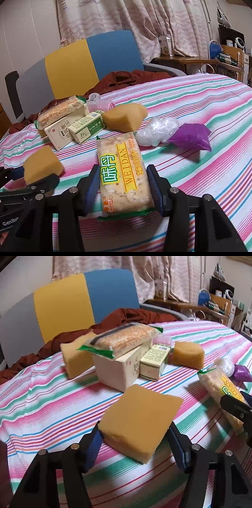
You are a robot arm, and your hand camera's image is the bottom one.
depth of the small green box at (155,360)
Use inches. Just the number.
6.5
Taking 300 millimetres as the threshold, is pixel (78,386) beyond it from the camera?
No
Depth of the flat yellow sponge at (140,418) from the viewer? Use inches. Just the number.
3.8
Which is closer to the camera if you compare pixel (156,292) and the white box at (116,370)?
white box at (116,370)
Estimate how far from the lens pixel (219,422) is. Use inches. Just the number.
4.4
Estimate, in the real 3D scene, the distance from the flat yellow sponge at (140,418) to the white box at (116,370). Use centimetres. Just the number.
6.8
